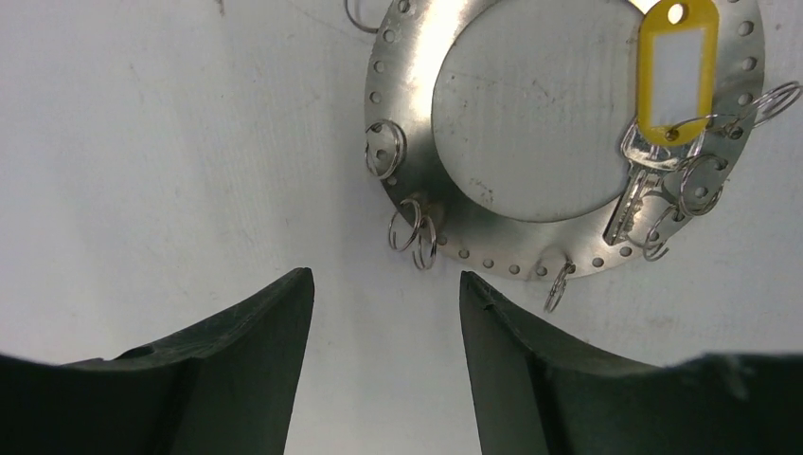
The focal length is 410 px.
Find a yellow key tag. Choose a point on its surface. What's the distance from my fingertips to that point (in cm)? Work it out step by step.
Where the fingertips would meet: at (385, 279), depth ≈ 14.9 cm
Yellow key tag: at (678, 32), depth ≈ 13.6 cm
Forward = object depth - fingertip depth = 13.6 - 14.9 = -1.3 cm
Right of the fingertips ≈ 9.9 cm
Down from the fingertips ≈ -8.4 cm
Straight-line distance = sqrt(forward^2 + right^2 + down^2) = sqrt((-1.3)^2 + 9.9^2 + (-8.4)^2) = 13.0 cm
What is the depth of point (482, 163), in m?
0.17
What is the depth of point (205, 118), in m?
0.18
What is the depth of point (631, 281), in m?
0.17
